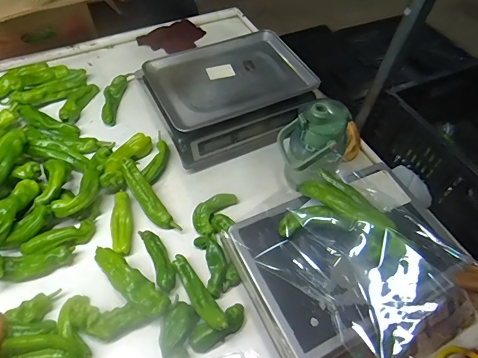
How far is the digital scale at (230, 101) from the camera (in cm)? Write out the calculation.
Edge pixels: (164, 124), (311, 70)
Physical size ≈ 36.7 cm
Apparent size = sqrt((311 - 164)^2 + (124 - 70)^2) = 157 px
Focal length ≈ 360 px
Depth = focal length * physical size / apparent size = 360 * 36.7 / 157 = 84.2 cm
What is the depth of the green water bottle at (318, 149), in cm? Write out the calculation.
Edge pixels: (314, 99), (313, 179)
Physical size ≈ 15.4 cm
Apparent size = sqrt((314 - 313)^2 + (179 - 99)^2) = 80 px
Depth = focal length * physical size / apparent size = 360 * 15.4 / 80 = 69.3 cm
